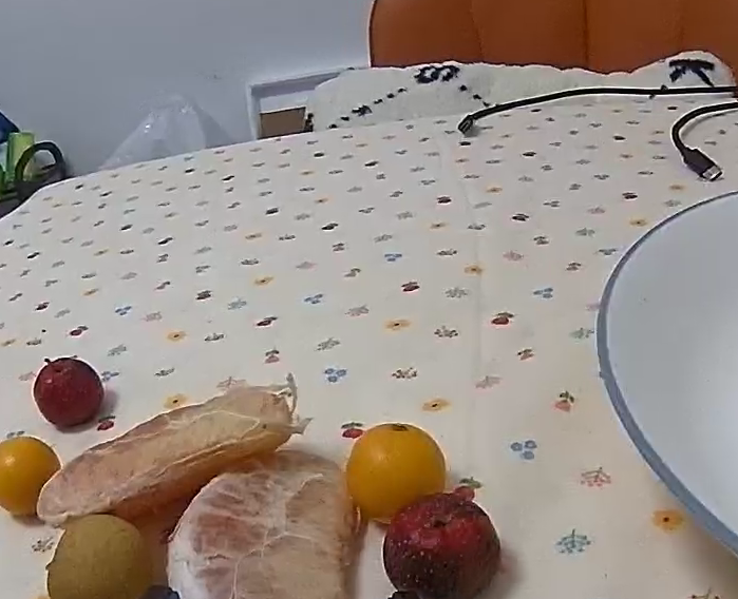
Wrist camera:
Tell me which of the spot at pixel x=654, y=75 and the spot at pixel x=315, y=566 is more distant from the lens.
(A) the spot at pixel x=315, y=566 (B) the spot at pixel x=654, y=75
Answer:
B
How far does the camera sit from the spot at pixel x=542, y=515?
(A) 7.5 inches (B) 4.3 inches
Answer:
A
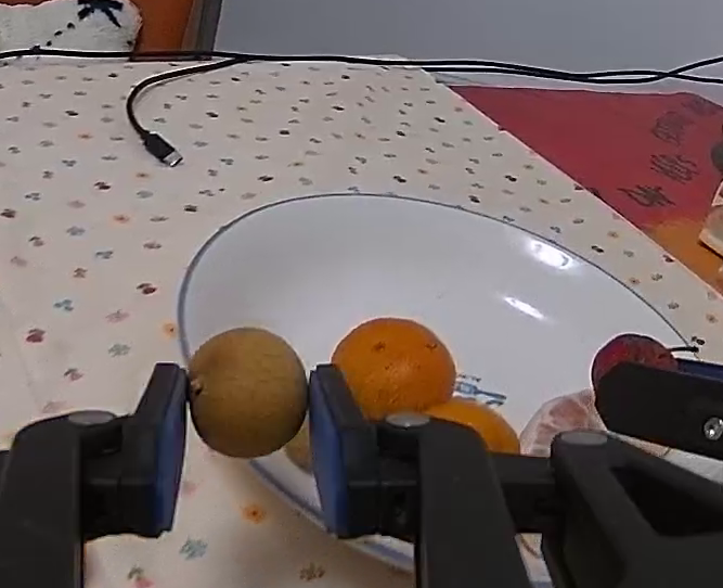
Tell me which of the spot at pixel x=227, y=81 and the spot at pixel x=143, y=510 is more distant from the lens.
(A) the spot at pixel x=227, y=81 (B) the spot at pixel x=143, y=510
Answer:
A
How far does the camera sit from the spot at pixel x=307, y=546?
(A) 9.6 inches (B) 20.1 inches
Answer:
A
